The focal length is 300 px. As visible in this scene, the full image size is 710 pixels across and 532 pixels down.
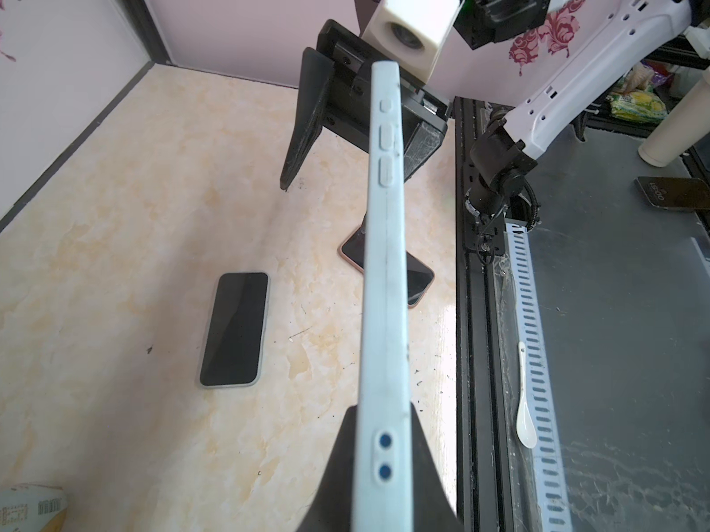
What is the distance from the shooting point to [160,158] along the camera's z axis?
0.568 m

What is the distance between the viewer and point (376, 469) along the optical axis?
0.056 meters

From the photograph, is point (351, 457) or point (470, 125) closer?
point (351, 457)

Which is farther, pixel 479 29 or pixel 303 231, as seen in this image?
pixel 303 231

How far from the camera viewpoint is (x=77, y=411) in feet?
1.246

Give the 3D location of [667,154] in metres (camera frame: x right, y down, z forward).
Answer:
(0.693, -0.232, 0.605)

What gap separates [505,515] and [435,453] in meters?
0.094

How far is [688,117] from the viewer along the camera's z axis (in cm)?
54.9

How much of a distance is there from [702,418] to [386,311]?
0.606m

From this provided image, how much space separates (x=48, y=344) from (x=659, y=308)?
90.0 cm

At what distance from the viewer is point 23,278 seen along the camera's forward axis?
452mm

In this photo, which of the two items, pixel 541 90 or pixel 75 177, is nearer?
pixel 541 90

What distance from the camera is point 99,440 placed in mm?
367

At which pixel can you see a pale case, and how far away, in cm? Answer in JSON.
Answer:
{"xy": [234, 329], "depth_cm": 42.1}

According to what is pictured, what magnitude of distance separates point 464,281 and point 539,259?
15.0cm

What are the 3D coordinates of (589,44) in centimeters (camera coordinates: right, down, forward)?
(28.6, -25.2, 33.5)

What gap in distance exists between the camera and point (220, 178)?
0.554m

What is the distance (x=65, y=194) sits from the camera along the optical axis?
1.711ft
